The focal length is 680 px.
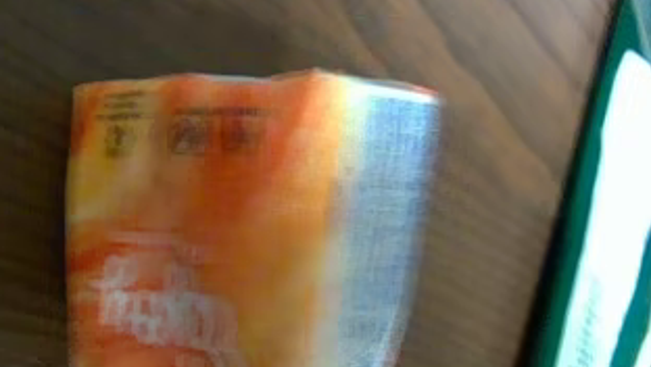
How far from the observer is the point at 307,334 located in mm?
80

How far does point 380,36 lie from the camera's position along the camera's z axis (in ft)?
0.551

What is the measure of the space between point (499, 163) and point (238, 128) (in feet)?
0.483

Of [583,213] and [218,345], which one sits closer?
[218,345]

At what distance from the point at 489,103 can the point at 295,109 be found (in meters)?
0.138

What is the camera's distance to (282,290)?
8.0cm

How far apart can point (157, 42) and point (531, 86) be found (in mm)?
142

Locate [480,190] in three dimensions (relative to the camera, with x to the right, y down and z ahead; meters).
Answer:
(0.044, 0.003, 0.210)

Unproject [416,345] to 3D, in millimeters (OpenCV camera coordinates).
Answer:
(24, 45, 190)

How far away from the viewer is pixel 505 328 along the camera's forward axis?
9.11 inches

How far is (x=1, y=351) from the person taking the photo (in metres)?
0.098

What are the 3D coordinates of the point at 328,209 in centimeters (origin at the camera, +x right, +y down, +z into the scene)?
(0.0, 0.3, 8.1)

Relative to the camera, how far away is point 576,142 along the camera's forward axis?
0.850 ft

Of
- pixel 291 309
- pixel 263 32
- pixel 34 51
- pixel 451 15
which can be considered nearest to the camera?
pixel 291 309

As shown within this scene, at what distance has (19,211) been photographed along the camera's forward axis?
99mm

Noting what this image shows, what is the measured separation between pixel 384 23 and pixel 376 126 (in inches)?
3.52

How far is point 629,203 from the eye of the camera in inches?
10.69

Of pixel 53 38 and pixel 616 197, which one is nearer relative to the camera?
pixel 53 38

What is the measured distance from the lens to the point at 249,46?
13.5 centimetres

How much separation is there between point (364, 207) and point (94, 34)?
56 millimetres

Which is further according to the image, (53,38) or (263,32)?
(263,32)

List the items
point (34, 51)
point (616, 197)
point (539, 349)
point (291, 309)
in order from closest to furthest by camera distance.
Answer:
point (291, 309) < point (34, 51) < point (539, 349) < point (616, 197)

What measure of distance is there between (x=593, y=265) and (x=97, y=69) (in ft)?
0.656
